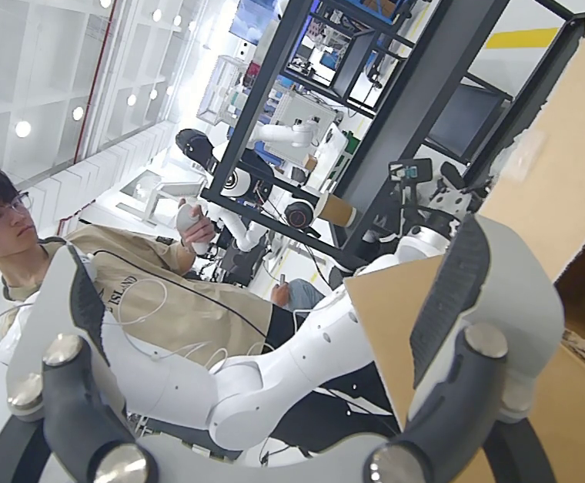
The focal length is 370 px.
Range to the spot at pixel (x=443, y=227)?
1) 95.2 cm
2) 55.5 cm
2
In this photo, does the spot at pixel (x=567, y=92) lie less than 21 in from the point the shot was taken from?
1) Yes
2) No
1
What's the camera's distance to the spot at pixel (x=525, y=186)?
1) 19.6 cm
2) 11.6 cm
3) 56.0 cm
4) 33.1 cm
4
